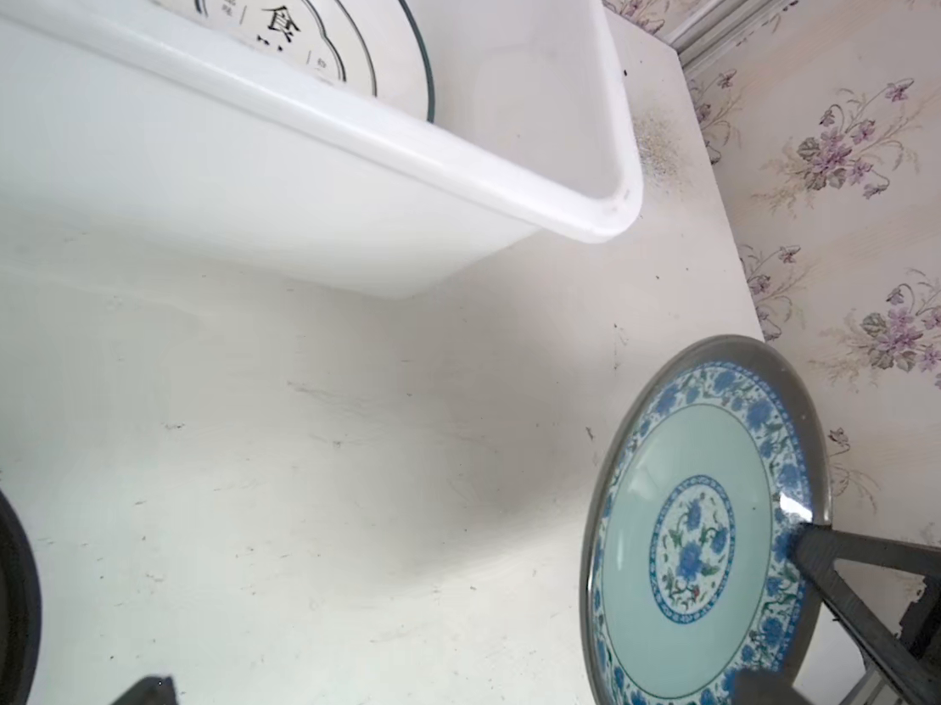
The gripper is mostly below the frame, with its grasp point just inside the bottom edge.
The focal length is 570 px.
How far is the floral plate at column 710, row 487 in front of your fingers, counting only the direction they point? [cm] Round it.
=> 12
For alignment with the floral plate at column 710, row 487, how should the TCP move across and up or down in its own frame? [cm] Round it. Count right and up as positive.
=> (10, -5)
